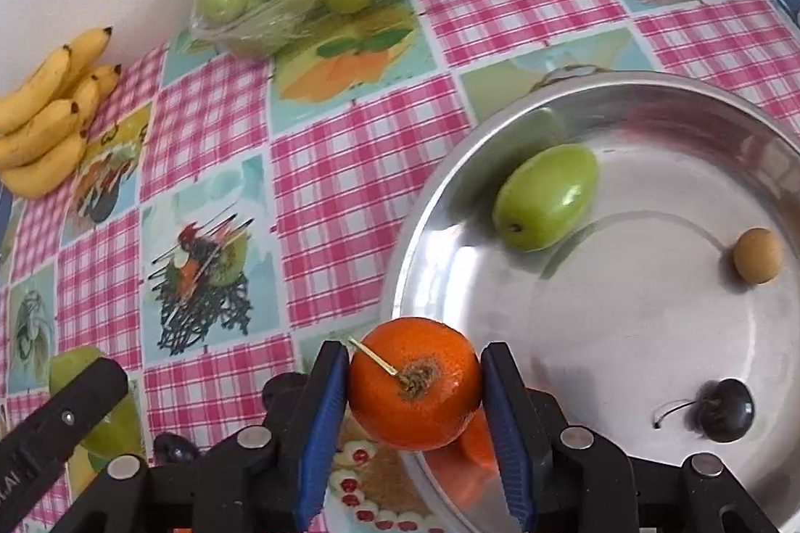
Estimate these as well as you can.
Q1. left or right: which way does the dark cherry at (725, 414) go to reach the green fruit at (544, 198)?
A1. left

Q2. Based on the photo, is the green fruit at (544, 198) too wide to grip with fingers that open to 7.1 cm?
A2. no

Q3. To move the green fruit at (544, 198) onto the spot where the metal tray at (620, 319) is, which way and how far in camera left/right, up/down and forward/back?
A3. 3.9 cm to the right, 5.4 cm down and 0.3 cm forward

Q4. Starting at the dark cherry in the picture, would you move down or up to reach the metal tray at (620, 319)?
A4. up

